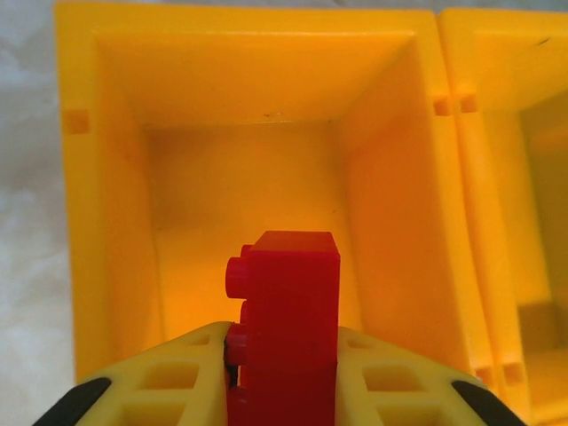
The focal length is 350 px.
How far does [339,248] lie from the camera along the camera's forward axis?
0.182m

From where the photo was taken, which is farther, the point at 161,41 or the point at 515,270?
the point at 515,270

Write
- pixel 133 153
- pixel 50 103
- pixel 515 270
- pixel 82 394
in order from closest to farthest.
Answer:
pixel 82 394 < pixel 133 153 < pixel 50 103 < pixel 515 270

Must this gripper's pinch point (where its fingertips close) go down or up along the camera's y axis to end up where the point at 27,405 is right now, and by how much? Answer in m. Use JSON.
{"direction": "down", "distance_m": 0.049}

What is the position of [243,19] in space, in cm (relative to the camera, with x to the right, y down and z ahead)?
(-1.1, -6.0, 10.6)

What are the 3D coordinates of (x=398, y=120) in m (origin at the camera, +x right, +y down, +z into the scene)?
(0.046, -0.036, 0.131)

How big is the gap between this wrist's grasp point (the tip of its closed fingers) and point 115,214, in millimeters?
62

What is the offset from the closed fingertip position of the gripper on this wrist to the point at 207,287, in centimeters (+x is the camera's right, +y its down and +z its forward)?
(-3.5, 0.1, 7.5)

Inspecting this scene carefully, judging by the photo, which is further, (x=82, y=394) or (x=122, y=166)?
(x=122, y=166)

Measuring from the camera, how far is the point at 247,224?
0.175 meters

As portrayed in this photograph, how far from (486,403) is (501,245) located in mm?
72

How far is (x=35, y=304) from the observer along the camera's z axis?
156 millimetres

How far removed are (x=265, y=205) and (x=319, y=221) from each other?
0.029 metres

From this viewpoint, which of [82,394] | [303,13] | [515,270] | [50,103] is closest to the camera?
[82,394]

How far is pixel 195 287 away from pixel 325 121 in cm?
10.8

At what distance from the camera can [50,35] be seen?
0.553 feet

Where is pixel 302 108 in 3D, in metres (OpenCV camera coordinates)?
(0.012, -0.052, 0.168)

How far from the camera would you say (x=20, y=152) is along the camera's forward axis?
0.529 feet

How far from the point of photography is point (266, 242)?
0.082 m

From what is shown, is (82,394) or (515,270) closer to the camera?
(82,394)

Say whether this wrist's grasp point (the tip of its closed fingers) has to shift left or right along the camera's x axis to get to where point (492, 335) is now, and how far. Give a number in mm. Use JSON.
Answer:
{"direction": "right", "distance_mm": 67}

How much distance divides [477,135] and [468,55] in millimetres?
28

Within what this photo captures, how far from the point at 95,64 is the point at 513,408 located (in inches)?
6.38

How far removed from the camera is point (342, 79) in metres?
0.141

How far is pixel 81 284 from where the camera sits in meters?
0.090

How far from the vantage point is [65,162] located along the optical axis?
0.301 ft

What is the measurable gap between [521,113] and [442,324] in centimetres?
16.2
